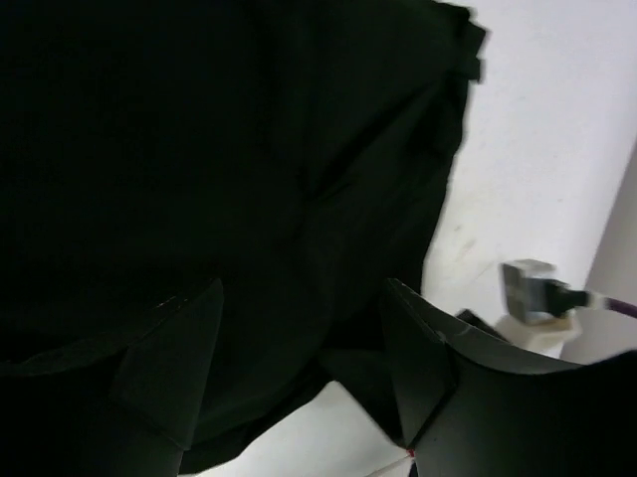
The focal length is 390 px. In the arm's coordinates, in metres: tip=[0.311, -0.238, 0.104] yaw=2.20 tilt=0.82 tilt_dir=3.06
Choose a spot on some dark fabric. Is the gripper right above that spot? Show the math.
Dark fabric: pixel (199, 149)
Going straight down, the gripper lands at: (249, 252)
Offset right in the image ≈ -0.022 m
Offset up in the image ≈ 0.050 m
Image right, in the arm's axes = (cos(yaw), sin(yaw)) = (cos(2.20), sin(2.20)) = (-0.589, 0.808)
Image up, in the arm's axes = (-sin(yaw), cos(yaw)) = (-0.808, -0.589)
Move = offset right · image right + offset up · image up = -0.022 · (-0.589, 0.808) + 0.050 · (-0.808, -0.589) = (-0.027, -0.047) m
Target = tip + move = (0.311, -0.238) + (-0.027, -0.047) = (0.284, -0.285) m
Distance to move = √((-0.027)² + (-0.047)²) = 0.054 m
Lined up (within 0.02 m)? 0.054 ≥ 0.02, so no
